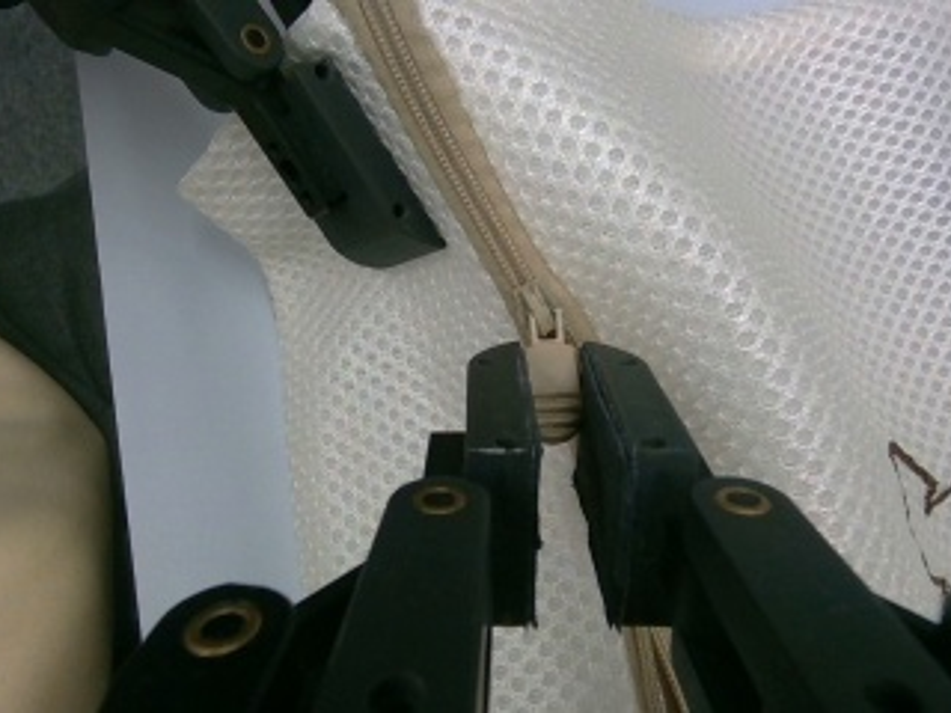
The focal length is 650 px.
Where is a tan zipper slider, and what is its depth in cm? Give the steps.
Pixel: (551, 352)
Endpoints: (549, 335), (566, 440)
Span in pixels = √((566 − 549)² + (440 − 335)²) = 106 px
Physical span ≈ 1.6 cm
Depth = focal length × physical span ÷ span in pixels = 650 × 1.6 ÷ 106 = 9.8 cm
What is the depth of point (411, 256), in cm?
12.2
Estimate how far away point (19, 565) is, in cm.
19.6
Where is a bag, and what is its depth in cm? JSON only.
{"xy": [809, 185], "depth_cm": 17.1}
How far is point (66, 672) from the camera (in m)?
0.194
